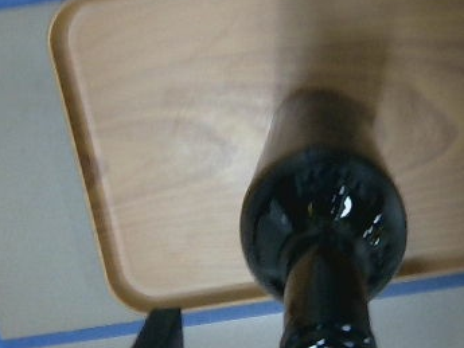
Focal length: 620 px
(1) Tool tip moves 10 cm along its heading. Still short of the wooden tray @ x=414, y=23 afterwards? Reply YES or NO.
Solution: YES
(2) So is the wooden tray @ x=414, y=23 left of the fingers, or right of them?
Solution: Looks like right.
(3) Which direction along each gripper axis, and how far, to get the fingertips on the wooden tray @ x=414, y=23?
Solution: Move the gripper 6.4 cm to the right, 8.3 cm up and 26.8 cm forward.
